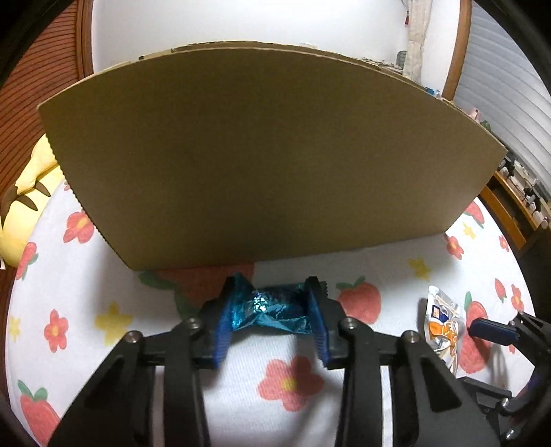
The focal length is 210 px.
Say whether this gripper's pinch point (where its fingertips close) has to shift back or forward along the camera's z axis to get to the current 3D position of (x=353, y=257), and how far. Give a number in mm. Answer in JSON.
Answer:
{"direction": "forward", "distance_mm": 21}

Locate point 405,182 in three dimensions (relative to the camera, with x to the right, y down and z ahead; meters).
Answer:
(0.072, -0.025, 0.098)

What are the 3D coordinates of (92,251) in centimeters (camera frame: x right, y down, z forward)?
(-15.0, 2.0, 12.7)

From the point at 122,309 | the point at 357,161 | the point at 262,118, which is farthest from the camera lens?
the point at 122,309

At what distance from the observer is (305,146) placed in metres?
0.072

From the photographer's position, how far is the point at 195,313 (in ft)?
0.375

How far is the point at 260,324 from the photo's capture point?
0.105 meters

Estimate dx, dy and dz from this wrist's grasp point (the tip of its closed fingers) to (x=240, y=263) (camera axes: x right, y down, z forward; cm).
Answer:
(-2.2, -1.2, 0.6)

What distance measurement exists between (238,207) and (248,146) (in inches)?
1.25

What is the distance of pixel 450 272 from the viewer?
14.8 cm

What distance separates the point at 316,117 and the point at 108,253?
0.169 m

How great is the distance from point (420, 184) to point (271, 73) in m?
0.105

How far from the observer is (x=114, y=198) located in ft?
0.236

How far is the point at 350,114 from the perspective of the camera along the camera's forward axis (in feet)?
0.205

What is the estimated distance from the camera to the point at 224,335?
82 millimetres

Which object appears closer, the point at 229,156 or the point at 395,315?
the point at 229,156

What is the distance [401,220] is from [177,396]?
0.526 feet

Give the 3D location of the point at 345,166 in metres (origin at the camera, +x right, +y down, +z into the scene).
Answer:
(0.030, -0.026, 0.083)

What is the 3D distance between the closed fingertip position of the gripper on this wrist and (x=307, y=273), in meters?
0.025

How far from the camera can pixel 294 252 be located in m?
0.139

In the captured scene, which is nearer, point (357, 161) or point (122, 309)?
point (357, 161)

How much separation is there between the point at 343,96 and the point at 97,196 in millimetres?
104

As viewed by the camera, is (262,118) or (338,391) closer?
(262,118)

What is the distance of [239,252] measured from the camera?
12.5cm

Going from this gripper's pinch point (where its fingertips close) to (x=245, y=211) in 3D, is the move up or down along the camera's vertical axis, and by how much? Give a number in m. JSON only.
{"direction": "up", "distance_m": 0.042}

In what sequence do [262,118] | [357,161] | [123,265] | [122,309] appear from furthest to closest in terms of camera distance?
[123,265] → [122,309] → [357,161] → [262,118]

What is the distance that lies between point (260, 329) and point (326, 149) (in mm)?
101
